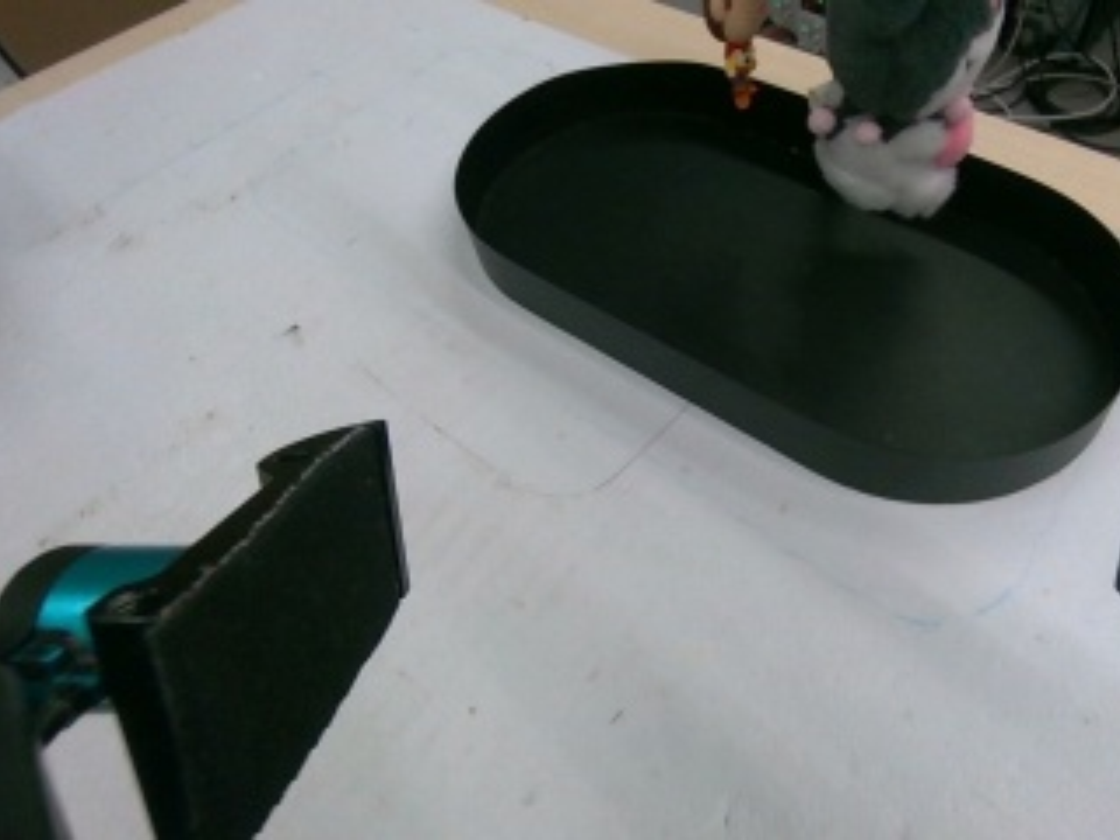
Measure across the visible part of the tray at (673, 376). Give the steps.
True size ≈ 29.5 cm
Opposite edges: (466, 143), (1109, 401)
Apparent size = sqrt((1109 - 466)^2 + (401 - 143)^2) = 693 px
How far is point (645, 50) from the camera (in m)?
0.455
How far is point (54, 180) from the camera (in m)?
0.416
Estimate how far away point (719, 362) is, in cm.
30.0
